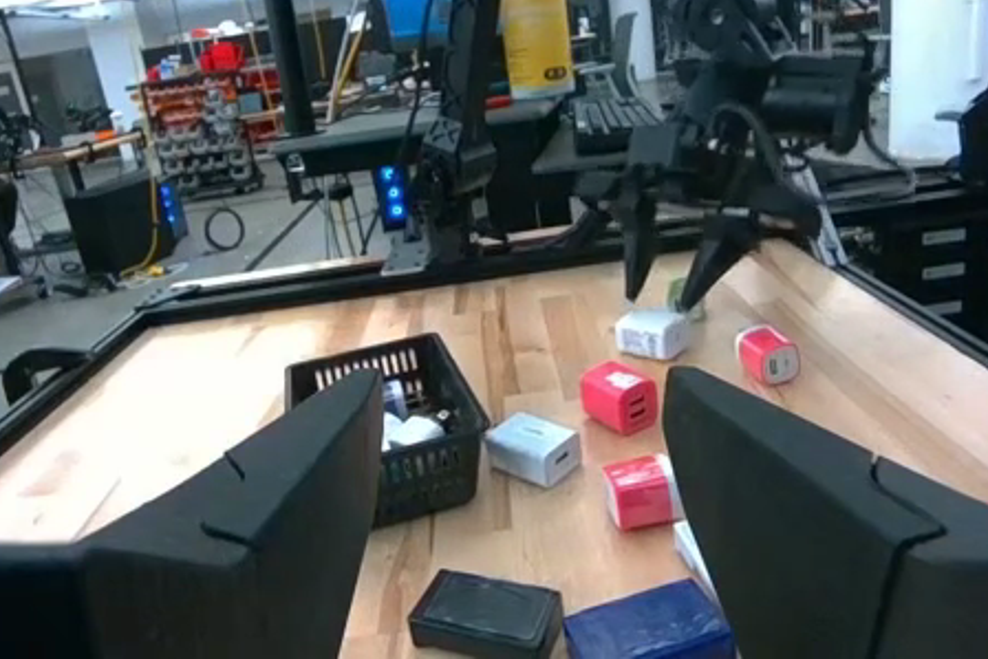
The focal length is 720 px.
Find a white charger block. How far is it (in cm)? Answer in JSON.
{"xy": [532, 446], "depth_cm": 41.9}
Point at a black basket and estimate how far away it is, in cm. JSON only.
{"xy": [428, 470], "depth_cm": 39.1}
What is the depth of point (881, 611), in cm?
6.0
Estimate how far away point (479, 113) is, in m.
0.74
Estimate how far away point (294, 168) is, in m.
1.10
